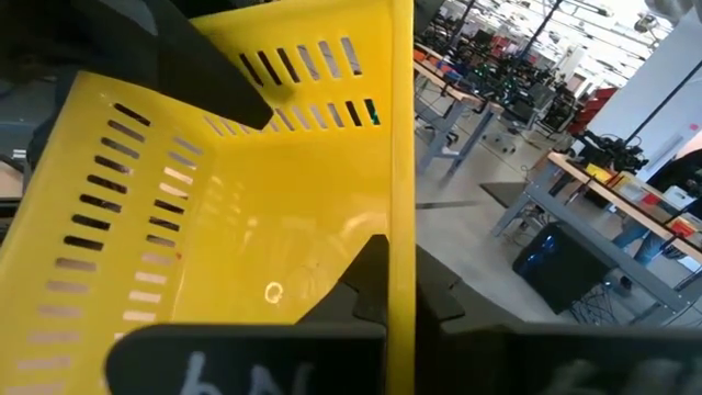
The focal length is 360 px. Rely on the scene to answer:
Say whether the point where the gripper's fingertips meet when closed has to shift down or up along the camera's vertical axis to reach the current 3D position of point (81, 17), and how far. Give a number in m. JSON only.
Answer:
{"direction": "up", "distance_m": 0.080}

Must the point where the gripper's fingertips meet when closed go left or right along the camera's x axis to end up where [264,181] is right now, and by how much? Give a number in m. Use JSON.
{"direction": "left", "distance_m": 0.061}

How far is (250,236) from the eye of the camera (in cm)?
19.6

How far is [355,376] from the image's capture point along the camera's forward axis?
1.31 inches

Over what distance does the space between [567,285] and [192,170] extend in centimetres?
322.1

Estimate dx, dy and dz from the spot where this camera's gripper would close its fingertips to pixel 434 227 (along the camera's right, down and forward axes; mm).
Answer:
(714, 246, 2929)

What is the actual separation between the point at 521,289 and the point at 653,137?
312.5 centimetres

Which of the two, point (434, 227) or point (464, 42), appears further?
point (464, 42)

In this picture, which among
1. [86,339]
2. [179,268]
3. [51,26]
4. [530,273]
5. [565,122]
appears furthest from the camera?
[565,122]

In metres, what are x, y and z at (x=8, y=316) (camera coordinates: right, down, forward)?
(-0.135, 0.047, 0.137)

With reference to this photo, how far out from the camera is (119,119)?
6.84 inches

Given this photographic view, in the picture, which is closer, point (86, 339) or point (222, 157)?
point (86, 339)

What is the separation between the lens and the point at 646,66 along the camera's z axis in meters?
4.447

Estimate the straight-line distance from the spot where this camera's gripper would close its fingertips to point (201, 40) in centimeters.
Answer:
10.1

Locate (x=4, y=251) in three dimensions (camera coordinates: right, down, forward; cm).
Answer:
(-13.6, 2.2, 13.7)

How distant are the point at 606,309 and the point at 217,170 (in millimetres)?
3793

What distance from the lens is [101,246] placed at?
16.8cm

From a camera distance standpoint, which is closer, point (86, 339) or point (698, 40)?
point (86, 339)

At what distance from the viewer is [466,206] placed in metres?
3.696

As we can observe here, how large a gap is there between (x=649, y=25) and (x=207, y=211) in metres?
6.147

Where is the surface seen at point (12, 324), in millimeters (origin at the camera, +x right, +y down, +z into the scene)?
(-134, 50, 138)

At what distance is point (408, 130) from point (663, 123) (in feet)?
18.736

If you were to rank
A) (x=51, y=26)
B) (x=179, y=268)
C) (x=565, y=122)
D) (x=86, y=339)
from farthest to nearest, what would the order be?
(x=565, y=122), (x=179, y=268), (x=86, y=339), (x=51, y=26)

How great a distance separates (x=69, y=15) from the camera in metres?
0.117

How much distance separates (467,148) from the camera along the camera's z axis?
436.9 centimetres

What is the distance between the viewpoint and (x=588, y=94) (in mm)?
4857

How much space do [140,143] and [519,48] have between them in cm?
573.0
